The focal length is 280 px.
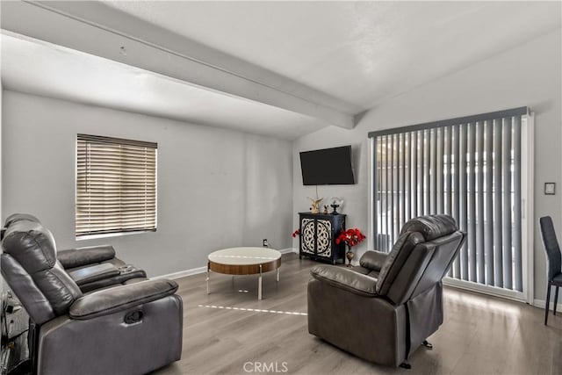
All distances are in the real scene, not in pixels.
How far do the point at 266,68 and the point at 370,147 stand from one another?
231cm

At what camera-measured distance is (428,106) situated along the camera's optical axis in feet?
13.0

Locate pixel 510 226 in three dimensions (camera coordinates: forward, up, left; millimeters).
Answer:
(3287, -447, -2656)

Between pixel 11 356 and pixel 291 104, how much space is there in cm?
341

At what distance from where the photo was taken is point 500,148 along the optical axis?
3.34m

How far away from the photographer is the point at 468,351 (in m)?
2.22

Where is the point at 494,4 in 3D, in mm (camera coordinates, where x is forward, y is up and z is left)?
(2482, 1596, -1868)

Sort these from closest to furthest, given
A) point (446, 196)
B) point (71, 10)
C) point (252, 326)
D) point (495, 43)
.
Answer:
point (71, 10) < point (252, 326) < point (495, 43) < point (446, 196)

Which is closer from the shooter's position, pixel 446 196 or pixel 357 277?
pixel 357 277

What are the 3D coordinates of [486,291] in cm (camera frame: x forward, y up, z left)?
(343, -125, -248)

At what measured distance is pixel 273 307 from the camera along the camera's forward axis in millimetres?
3070

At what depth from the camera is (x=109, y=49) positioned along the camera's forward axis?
6.82 ft

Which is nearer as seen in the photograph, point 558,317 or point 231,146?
point 558,317

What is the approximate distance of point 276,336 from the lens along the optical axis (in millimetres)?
2465

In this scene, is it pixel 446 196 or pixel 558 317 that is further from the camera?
pixel 446 196

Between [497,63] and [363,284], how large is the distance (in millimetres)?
3310

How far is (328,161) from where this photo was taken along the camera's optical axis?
199 inches

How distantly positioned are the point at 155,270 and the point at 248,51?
3.05 meters

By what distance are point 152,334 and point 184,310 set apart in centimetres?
116

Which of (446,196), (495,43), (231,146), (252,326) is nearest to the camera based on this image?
(252,326)

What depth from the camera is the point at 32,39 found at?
1835mm

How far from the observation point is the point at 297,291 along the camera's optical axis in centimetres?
358

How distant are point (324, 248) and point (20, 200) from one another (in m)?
4.04
